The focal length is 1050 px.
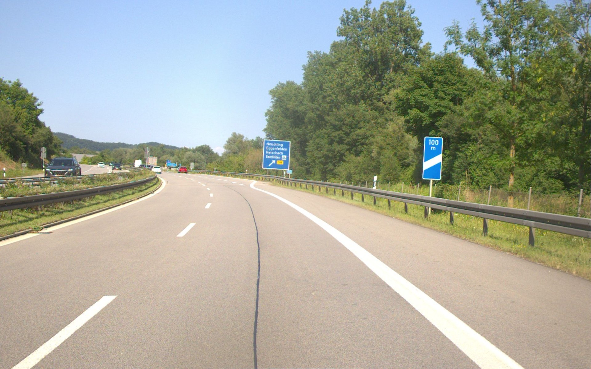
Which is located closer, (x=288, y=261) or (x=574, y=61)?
(x=288, y=261)

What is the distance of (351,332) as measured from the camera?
385 inches

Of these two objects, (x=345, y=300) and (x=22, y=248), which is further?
(x=22, y=248)

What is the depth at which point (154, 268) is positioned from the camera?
1596 centimetres

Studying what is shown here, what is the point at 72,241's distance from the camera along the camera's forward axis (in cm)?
2192

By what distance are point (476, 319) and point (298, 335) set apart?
2.14 meters

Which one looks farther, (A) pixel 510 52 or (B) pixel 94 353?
(A) pixel 510 52

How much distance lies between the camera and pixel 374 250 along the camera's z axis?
769 inches

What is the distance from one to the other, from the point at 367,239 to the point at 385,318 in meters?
12.1

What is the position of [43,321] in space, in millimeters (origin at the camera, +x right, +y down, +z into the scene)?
(-2505, 1403, 10586)

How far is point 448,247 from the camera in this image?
20.2 meters

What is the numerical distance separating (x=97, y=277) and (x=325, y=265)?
3761 mm

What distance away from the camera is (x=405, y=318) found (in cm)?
1068

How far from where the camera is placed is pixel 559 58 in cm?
4555

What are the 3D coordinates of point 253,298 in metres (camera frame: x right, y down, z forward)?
(-0.47, 1.38, 12.42)

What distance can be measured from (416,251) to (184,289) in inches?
276

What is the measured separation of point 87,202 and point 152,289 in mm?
24315

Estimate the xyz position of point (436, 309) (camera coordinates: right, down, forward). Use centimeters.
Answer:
(153, 138, 1132)

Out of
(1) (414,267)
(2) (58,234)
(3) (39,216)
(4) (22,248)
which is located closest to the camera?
(1) (414,267)

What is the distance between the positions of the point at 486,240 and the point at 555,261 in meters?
5.23

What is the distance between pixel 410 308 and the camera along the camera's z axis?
1144 centimetres

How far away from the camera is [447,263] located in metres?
17.0

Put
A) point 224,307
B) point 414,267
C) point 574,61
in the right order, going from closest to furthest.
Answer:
point 224,307 → point 414,267 → point 574,61
